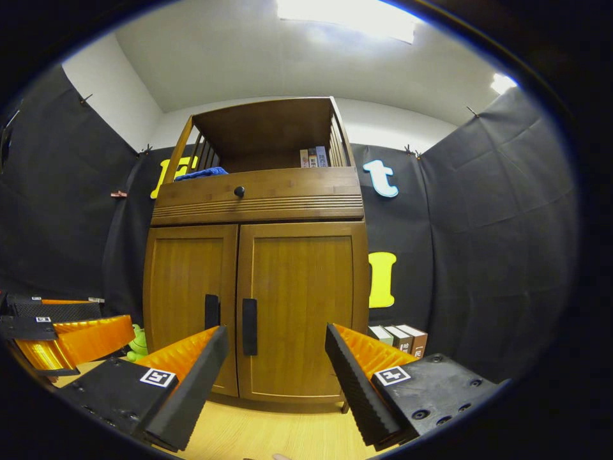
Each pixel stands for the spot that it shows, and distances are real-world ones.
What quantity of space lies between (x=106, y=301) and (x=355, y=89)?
2.93 m

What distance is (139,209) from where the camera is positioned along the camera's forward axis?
0.86m

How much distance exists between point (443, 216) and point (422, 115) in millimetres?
1925

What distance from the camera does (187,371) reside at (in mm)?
66

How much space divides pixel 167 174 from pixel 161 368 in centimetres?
66.2

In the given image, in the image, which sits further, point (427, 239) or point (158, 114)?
point (158, 114)

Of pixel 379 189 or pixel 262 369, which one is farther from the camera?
pixel 379 189

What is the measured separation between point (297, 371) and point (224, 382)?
0.19 meters

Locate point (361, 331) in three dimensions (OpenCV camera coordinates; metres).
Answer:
(0.122, 0.234, 0.366)

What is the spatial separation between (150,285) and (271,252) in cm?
33.5

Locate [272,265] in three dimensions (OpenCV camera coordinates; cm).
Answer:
(-7.0, 8.4, 41.7)

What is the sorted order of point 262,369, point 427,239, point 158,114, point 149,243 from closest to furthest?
1. point 262,369
2. point 149,243
3. point 427,239
4. point 158,114

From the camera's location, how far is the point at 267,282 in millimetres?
407

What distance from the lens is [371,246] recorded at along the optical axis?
101.5 centimetres

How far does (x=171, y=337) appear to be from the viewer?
36.1 cm

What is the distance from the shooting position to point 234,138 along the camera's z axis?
2.722 ft

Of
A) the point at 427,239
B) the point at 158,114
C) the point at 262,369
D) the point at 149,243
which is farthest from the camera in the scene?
the point at 158,114

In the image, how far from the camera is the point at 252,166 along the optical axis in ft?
3.06

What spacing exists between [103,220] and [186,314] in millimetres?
876

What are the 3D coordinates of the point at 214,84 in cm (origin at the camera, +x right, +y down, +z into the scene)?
(-87.2, -177.1, 148.0)

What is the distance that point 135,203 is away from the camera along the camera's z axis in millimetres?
864

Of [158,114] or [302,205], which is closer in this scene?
[302,205]

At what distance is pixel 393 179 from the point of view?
113.2 cm
